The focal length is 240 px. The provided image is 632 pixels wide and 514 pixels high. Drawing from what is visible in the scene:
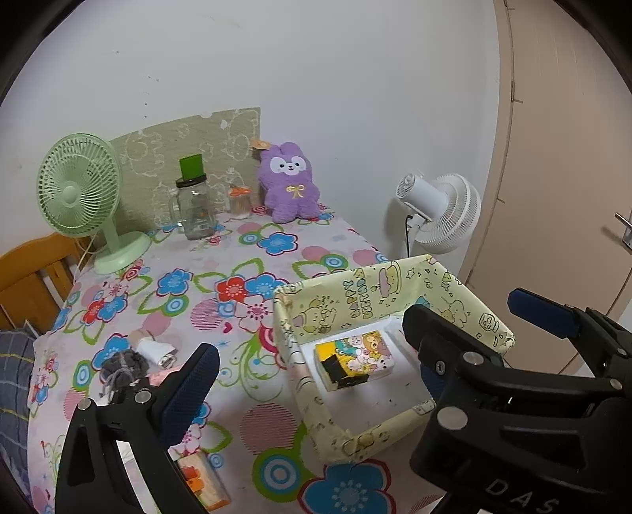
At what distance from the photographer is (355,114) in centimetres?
60.6

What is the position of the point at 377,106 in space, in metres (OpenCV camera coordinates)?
(0.182, -0.530, 0.609)

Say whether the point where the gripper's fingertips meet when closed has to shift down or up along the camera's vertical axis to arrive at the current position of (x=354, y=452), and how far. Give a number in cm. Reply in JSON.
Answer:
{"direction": "down", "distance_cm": 6.6}

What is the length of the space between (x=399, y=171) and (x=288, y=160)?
1.451 ft

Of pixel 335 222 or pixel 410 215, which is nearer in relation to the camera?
pixel 335 222

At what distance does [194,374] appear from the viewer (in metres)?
0.09

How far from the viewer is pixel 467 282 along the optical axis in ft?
3.96

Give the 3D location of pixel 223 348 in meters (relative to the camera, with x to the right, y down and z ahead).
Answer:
(-0.121, 0.092, 0.282)

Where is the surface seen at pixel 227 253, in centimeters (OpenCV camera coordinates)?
(-18.1, -4.4, 45.8)

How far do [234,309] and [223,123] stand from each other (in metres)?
0.48

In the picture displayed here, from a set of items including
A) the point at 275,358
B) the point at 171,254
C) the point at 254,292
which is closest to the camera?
the point at 275,358

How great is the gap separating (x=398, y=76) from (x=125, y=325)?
0.96 m

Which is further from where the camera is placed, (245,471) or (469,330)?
(469,330)

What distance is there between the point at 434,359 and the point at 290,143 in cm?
64.6

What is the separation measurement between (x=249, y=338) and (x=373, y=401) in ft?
0.56

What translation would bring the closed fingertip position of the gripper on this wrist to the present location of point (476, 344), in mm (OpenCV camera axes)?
(54, -11, -62)

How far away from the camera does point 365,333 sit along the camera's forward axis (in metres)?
0.26

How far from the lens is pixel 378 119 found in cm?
63.8

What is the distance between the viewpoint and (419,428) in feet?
0.66

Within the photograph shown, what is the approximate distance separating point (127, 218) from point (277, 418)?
0.65m

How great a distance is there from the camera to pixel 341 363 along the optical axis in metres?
0.23

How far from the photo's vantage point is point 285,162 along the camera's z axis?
0.55m

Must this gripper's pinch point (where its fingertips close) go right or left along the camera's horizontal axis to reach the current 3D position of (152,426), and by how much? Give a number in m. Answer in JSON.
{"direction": "left", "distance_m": 0.055}

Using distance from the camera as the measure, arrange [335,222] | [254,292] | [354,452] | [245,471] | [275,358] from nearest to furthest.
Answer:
[354,452] → [245,471] → [275,358] → [254,292] → [335,222]

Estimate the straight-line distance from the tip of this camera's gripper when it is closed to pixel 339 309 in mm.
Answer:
132

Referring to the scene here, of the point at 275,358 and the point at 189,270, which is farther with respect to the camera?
the point at 189,270

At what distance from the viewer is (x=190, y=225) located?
47.8cm
